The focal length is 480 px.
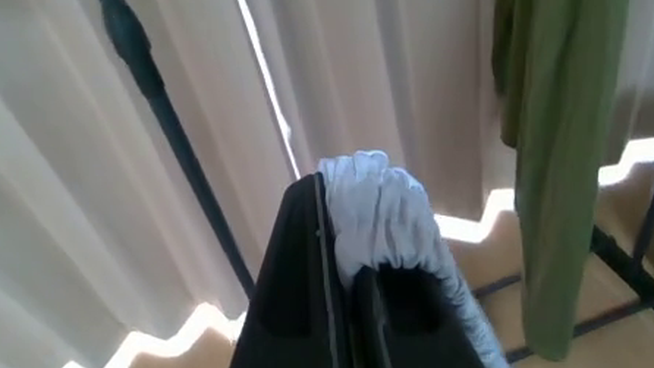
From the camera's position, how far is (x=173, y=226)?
0.97 m

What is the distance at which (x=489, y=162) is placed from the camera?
3.693 feet

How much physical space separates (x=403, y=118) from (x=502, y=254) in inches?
17.65

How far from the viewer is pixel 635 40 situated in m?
1.04

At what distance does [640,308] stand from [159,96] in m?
1.00

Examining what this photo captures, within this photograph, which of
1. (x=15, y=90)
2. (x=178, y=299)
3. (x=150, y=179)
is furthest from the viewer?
(x=178, y=299)

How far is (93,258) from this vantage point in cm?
96.7

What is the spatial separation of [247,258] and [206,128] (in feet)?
1.13

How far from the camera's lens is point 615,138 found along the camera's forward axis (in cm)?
120.2

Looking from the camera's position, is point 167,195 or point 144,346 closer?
point 167,195

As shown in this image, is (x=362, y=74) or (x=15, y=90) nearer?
(x=15, y=90)

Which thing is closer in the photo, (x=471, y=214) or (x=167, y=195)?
(x=167, y=195)

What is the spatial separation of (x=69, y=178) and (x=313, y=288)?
35.01 inches

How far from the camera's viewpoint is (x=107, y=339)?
1123mm

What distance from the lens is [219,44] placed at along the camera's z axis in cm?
79.1

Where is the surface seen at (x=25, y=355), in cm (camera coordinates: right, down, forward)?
(-72.2, 41.0, 106.9)

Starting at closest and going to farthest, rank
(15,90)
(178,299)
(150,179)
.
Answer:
(15,90) → (150,179) → (178,299)

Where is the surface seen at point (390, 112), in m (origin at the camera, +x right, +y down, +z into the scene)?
(0.120, -0.139, 0.951)

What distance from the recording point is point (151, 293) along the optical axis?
108.1 centimetres

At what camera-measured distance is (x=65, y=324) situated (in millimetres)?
1048

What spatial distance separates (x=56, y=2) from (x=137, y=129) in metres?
0.23

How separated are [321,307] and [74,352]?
1.27 m

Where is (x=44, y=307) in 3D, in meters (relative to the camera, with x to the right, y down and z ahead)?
(-0.626, 0.272, 1.000)
